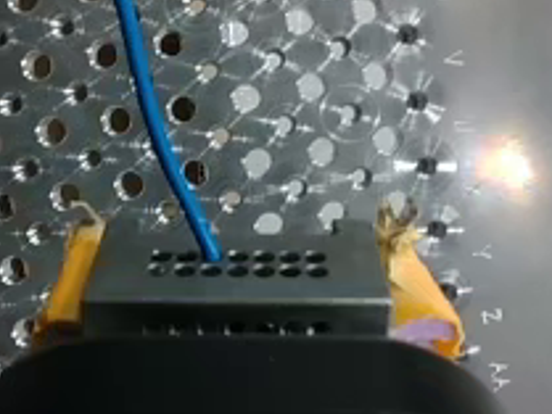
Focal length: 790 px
The camera sees the surface at [19, 265] at a depth of twenty-five centimetres.
The surface at [202, 46] is at a depth of twenty-five centimetres.
The segment joining the surface at [500, 38] and the surface at [80, 175] has a length of fourteen centimetres.
The camera is separated from the surface at [9, 333] by twenty-five centimetres.
